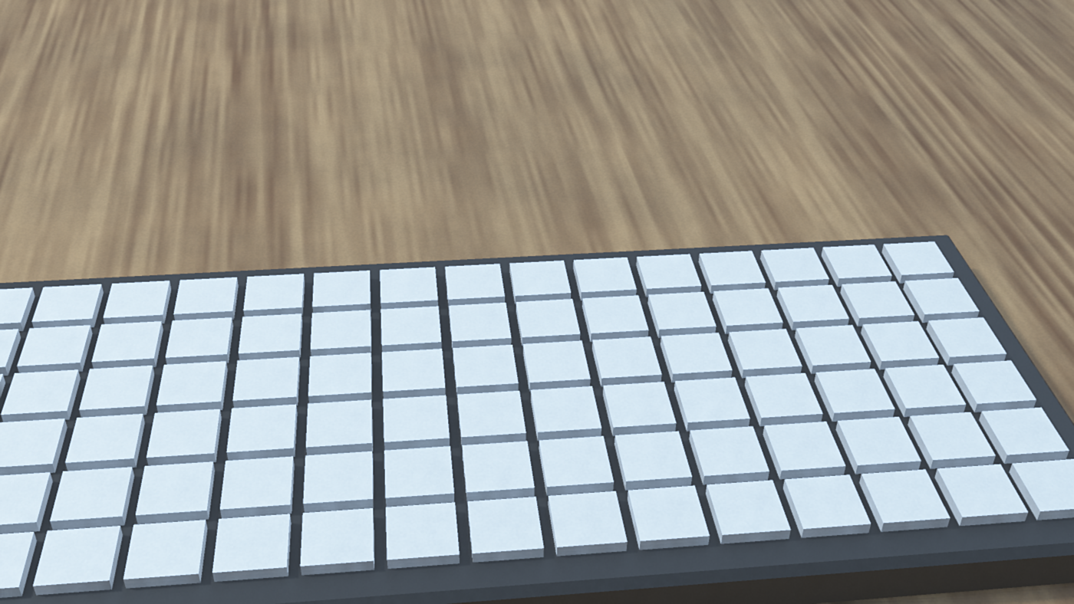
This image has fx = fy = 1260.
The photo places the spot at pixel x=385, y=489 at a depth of 11.7 in.
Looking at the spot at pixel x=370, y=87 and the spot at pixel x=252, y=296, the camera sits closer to the spot at pixel x=252, y=296.
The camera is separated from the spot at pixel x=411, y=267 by 14.7 in.
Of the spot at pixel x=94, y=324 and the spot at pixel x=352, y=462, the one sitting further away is the spot at pixel x=94, y=324.
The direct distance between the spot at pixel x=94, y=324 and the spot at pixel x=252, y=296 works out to 1.7 in.
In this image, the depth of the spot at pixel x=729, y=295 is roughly 14.2 in.
